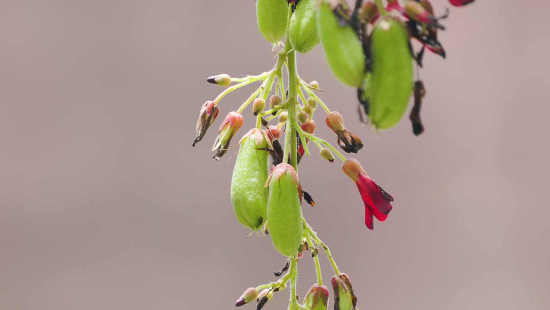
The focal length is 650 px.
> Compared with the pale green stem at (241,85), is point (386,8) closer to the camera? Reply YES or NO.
YES
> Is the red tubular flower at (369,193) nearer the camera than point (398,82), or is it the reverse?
Point (398,82)
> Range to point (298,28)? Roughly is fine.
177 mm
